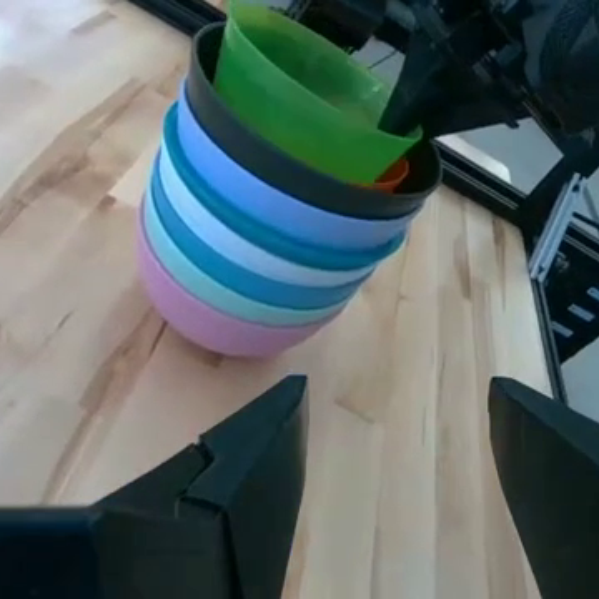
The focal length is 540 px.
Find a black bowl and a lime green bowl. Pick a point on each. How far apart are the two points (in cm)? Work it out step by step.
Black bowl: at (336, 197), depth ≈ 25.3 cm
Lime green bowl: at (292, 84), depth ≈ 23.7 cm
Difference across the image ≈ 5.1 cm
Depth difference = 25.3 - 23.7 = 1.6 cm
Straight-line distance = sqrt(difference across the image^2 + depth difference^2) = sqrt(5.1^2 + 1.6^2) = 5.3 cm
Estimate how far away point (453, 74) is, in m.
0.283
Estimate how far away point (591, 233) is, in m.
0.823
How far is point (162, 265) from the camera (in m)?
0.307
